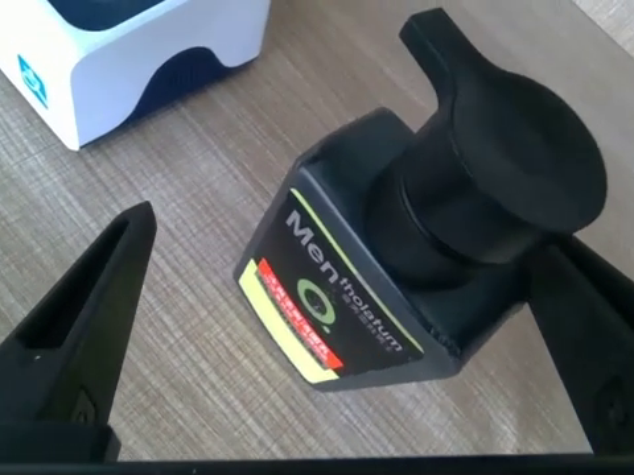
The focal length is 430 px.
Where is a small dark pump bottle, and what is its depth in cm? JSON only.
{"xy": [379, 275], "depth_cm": 10.2}
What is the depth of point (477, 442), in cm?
19.4
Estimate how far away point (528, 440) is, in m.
0.201
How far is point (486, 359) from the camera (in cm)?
21.1
